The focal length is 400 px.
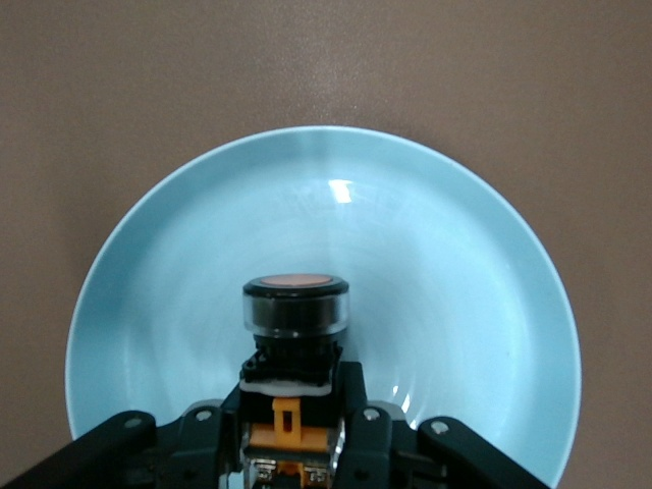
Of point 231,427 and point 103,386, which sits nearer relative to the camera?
point 231,427

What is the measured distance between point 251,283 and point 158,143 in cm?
7.3

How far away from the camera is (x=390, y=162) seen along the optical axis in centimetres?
14.4

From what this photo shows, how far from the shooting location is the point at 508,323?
15.3 centimetres

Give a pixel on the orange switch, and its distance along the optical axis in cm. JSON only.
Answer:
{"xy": [296, 337], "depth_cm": 12.1}

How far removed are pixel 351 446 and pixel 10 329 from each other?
0.152 meters

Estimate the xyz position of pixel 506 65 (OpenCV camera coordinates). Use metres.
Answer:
(0.070, -0.072, 0.154)

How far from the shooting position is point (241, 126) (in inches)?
6.12

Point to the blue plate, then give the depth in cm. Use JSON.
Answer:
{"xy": [458, 265], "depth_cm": 15.3}

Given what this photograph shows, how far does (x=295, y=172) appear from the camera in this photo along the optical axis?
0.147 metres

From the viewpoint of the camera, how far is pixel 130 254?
14.4cm

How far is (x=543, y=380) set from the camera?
0.150 m

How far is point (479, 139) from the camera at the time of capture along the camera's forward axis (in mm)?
156

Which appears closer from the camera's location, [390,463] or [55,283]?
[390,463]

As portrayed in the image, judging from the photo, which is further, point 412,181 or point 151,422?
point 412,181

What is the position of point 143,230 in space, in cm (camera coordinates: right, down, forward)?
(-6.8, -0.7, 14.3)

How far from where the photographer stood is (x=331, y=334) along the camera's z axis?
0.413ft

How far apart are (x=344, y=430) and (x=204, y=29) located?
154 mm
